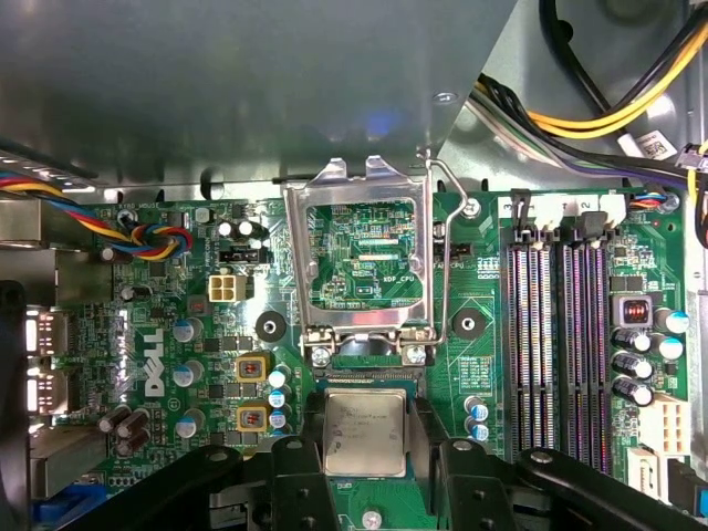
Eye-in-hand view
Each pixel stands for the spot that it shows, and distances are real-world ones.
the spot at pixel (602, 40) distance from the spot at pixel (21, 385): 9.2 in
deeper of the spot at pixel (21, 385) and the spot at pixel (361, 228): the spot at pixel (361, 228)
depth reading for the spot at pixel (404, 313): 6.4 in
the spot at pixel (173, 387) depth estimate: 6.7 in
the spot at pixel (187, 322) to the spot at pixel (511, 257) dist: 4.9 in
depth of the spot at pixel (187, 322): 6.6 in
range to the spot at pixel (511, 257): 6.4 in
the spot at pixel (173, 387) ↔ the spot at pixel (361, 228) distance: 3.8 in
